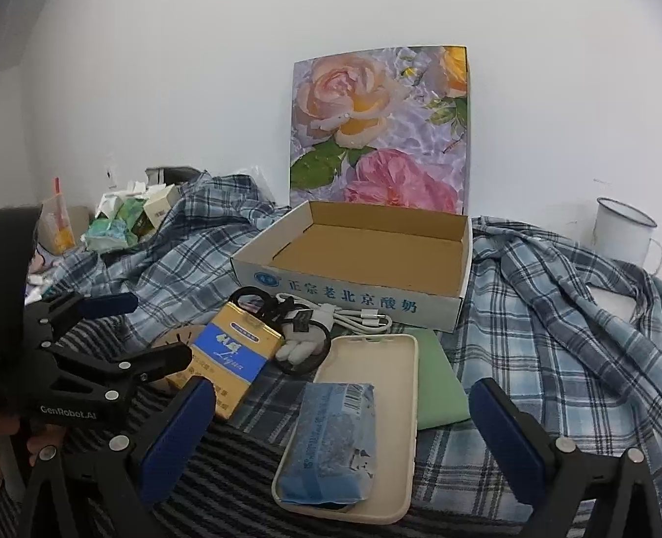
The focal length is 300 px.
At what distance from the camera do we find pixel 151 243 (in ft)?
1.397

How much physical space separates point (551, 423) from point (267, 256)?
350 mm

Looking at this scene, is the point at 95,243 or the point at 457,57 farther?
the point at 95,243

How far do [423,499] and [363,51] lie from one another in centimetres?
55.5

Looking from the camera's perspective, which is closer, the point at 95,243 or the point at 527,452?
the point at 527,452

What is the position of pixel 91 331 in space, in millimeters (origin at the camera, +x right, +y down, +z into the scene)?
(-236, 56, 223)

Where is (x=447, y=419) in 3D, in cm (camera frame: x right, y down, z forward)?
(7.2, 9.3, 16.1)

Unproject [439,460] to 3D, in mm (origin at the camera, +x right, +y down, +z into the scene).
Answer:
(64, 113, 145)

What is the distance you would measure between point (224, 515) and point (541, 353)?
0.260 meters

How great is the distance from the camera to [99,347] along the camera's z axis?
0.704ft

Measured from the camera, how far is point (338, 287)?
0.884 ft

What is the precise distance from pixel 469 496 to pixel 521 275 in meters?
0.234

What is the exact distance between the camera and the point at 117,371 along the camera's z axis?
0.120 m

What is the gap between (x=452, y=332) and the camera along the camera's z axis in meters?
0.243

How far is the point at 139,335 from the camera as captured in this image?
0.875ft

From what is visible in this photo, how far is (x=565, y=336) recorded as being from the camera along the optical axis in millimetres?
202

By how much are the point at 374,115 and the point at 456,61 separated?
0.515 feet

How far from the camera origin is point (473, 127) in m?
0.404

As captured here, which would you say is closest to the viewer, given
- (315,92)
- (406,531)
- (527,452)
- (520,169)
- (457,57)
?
(527,452)

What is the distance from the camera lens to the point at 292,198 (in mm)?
529

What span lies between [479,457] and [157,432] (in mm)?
170

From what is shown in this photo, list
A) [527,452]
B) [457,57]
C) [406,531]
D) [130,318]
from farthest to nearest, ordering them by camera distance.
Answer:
[457,57], [130,318], [406,531], [527,452]

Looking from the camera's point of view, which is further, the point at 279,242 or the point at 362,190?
the point at 362,190
